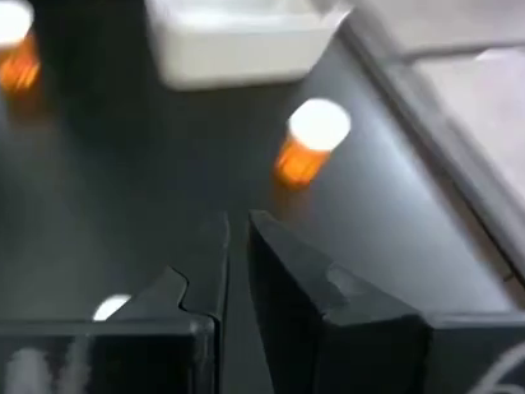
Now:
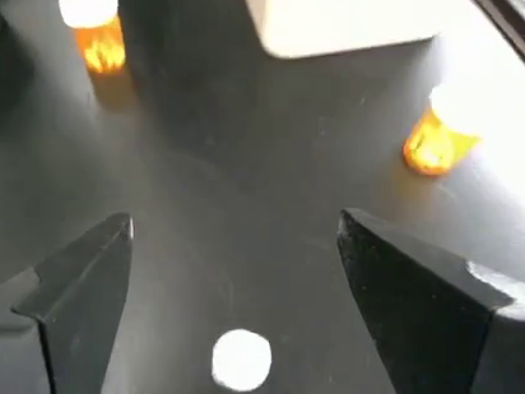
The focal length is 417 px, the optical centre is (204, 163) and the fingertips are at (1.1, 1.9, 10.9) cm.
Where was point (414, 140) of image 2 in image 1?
[283, 158]
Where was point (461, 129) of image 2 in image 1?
[313, 146]
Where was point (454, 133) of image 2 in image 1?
[308, 149]
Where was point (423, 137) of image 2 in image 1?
[289, 154]
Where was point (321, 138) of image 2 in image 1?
[212, 157]
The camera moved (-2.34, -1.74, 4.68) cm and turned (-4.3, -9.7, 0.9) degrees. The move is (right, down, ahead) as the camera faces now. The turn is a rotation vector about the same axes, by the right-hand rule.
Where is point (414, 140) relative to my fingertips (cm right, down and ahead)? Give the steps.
In image 1: (283, 158)
Lens distortion: small
Without the rotation = (283, 158) rotated by (4.3, 9.7, -0.9) degrees = (359, 124)
Shift in x = 359 - 414 = -55 px
Pixels from centre = 359 - 204 = 155 px
Depth = (focal length × move right - pixels from centre × move ahead) / shift = (417 × (-2.34) - 155 × 4.68) / (-55) = (-975.78 - 725.4) / (-55) = -1701.18 / (-55) = 30.9 cm
Right of the camera = (x - centre x) × depth / focal length = (414 - 204) × 30.9 / 417 = 15.6 cm
Down from the camera = (y - centre y) × depth / focal length = (140 - 163) × 30.9 / 417 = -1.7 cm
Offset = (right, down, depth) - fingertips = (15.6, -1.7, 30.9) - (1.1, 1.9, 10.9) = (14.5, -3.6, 20.0) cm
Between the fingers? no
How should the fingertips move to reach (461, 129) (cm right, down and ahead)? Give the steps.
In image 1: (313, 146)
Lens distortion: small
Without the rotation = (313, 146) rotated by (4.3, 9.7, -0.9) degrees = (393, 110)
Shift in x = 393 - 461 = -68 px
Pixels from centre = 393 - 204 = 189 px
Depth = (focal length × move right - pixels from centre × move ahead) / shift = (417 × (-2.34) - 189 × 4.68) / (-68) = (-975.78 - 884.52) / (-68) = -1860.3 / (-68) = 27.4 cm
Right of the camera ≈ 17.1 cm
Down from the camera ≈ -2.2 cm
Offset = (right, down, depth) - fingertips = (17.1, -2.2, 27.4) - (1.1, 1.9, 10.9) = (16.0, -4.1, 16.5) cm
Between the fingers? no
